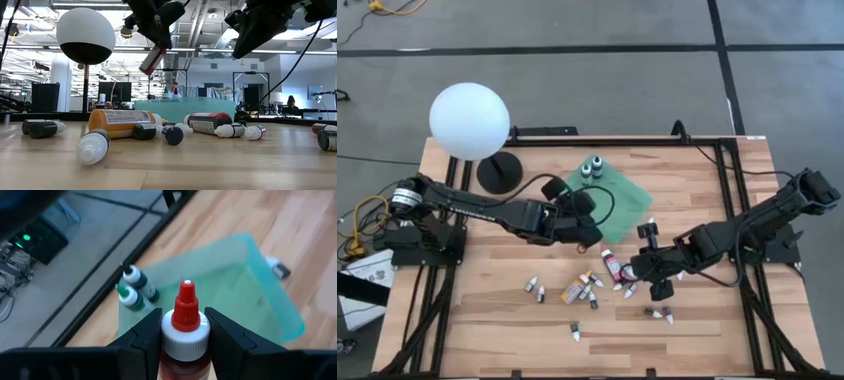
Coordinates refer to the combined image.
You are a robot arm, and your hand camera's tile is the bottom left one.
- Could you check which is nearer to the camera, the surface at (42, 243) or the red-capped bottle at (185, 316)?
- The closer one is the red-capped bottle at (185, 316).
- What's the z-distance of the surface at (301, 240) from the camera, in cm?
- Approximately 31.7 centimetres.
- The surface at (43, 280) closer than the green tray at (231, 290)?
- No.
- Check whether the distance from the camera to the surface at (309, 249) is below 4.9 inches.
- No.
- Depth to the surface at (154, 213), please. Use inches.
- The surface at (154, 213) sits about 78.5 inches away.
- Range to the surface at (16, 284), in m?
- 2.316 metres from the camera.
